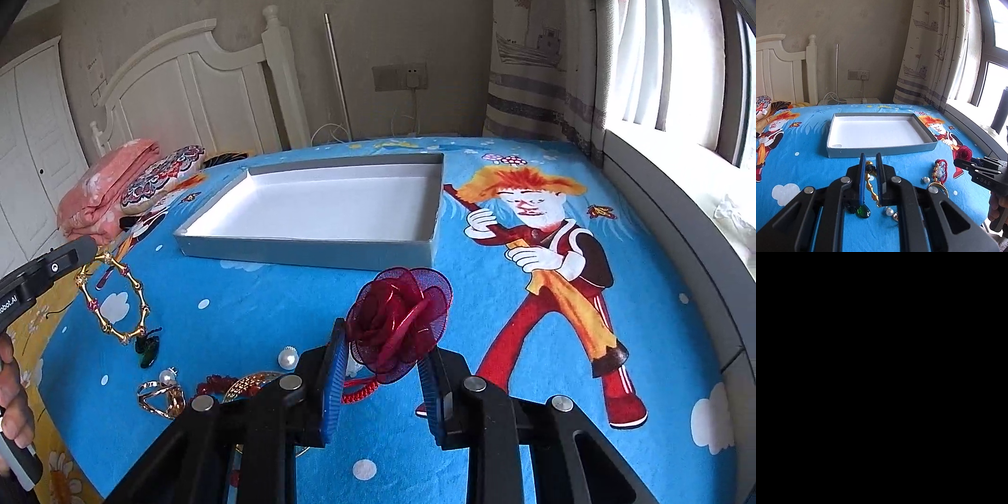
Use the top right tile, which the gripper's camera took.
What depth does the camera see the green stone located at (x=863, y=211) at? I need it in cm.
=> I'd say 16.1 cm.
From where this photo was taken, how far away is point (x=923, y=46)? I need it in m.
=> About 0.633 m from the camera.
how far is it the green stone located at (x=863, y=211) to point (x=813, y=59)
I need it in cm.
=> I'd say 95.1 cm.
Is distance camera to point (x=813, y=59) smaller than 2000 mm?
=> yes
